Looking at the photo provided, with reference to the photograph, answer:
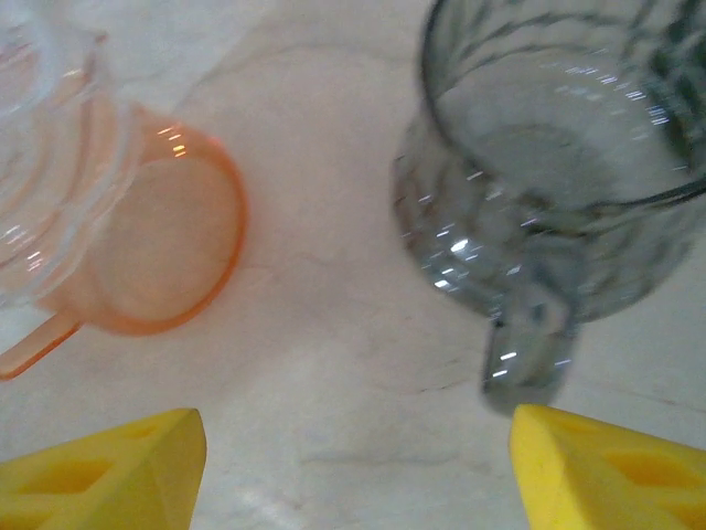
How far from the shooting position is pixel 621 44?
7.29 inches

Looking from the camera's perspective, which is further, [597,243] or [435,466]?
[435,466]

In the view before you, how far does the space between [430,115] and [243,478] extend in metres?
0.166

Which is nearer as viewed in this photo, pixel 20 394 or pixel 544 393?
pixel 544 393

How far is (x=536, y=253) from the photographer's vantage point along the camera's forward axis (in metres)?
0.098

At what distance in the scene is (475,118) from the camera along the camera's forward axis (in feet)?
0.636

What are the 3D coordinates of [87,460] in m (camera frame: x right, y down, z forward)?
(-0.043, 0.032, 0.071)

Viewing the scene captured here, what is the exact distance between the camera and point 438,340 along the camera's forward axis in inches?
7.03

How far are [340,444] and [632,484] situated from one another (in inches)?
5.27

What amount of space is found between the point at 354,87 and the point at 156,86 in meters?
0.116

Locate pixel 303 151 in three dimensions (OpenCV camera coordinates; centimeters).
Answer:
(-2.1, -5.6, 21.1)

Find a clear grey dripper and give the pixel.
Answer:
(556, 166)

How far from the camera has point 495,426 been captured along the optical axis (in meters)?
0.167

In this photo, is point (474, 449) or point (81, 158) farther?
point (474, 449)

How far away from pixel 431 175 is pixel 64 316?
0.666ft

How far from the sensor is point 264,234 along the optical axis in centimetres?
20.7

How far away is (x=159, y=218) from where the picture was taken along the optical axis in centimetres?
22.3

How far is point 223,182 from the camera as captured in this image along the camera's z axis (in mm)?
218
